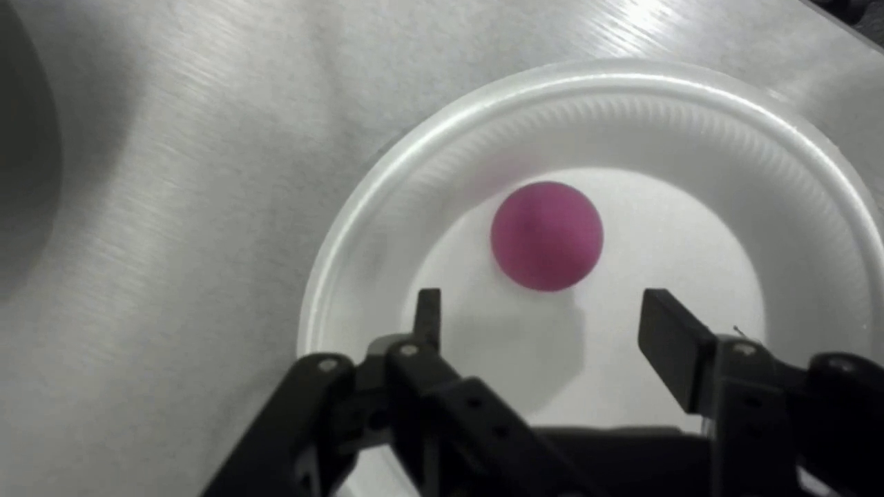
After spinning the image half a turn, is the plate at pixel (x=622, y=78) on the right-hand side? No.
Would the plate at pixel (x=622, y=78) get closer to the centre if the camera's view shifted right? Yes.
